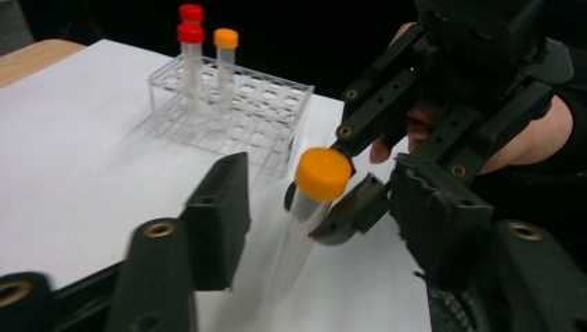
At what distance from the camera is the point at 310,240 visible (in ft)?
0.473

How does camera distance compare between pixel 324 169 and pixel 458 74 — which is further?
pixel 458 74

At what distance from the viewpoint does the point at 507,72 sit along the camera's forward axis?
0.431 feet

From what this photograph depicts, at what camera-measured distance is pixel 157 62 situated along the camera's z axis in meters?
0.459

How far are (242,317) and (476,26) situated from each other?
0.221m

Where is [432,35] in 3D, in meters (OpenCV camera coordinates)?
(0.072, -0.068, 0.154)

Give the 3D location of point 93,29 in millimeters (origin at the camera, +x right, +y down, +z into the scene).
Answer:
(-835, -572, 1243)

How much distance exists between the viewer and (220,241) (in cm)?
7.7

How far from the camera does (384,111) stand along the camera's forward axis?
0.156 metres

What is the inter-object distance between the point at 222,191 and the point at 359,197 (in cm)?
7.1

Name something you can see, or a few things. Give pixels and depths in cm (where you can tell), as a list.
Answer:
- clear plastic rack [236,109]
- tube [323,172]: 11.7 cm

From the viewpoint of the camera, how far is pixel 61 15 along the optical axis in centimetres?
116.2

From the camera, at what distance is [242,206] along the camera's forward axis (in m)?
0.096

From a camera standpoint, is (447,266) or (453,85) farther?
(453,85)

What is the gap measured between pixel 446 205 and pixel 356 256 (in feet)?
0.699

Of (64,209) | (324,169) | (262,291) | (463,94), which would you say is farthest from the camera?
(64,209)

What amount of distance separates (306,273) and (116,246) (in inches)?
6.06

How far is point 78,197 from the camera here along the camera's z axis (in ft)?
0.867
